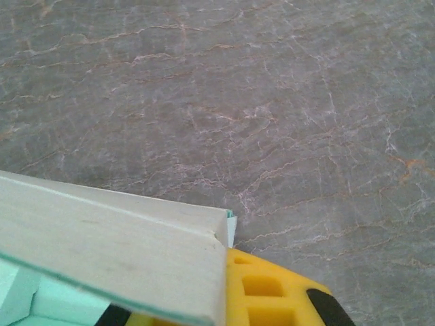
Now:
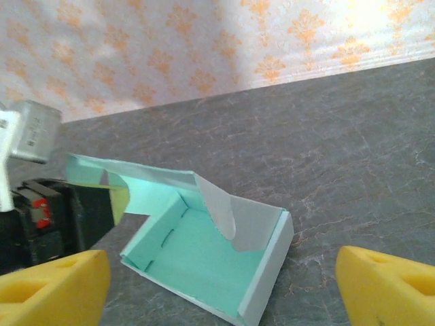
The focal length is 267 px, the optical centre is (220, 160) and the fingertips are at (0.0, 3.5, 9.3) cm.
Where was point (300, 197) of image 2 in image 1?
[237, 188]
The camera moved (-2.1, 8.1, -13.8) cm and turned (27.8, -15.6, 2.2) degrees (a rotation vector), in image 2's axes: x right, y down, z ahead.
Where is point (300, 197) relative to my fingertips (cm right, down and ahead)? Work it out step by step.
Match in image 1: (237, 188)
Lens distortion: small
Without the rotation = (237, 188) rotated by (-27.8, 15.6, -2.2) degrees = (331, 344)
Disparity in y = 344 - 197 = 147 px
Pixels from centre = 344 - 160 = 184 px
Depth = (focal length * move down - pixels from centre * move ahead) / disparity = (267 * 8.1 - 184 * (-13.8)) / 147 = (2162.7 - (-2539.2)) / 147 = 4701.9 / 147 = 32.0 cm
Right of the camera = (x - centre x) * depth / focal length = (300 - 220) * 32.0 / 267 = 9.6 cm
Down from the camera = (y - centre y) * depth / focal length = (197 - 160) * 32.0 / 267 = 4.4 cm
Offset = (right, down, depth) - fingertips = (9.6, 4.4, 32.0) - (0.0, 3.5, 9.3) = (9.6, 0.9, 22.7) cm
Between the fingers? no
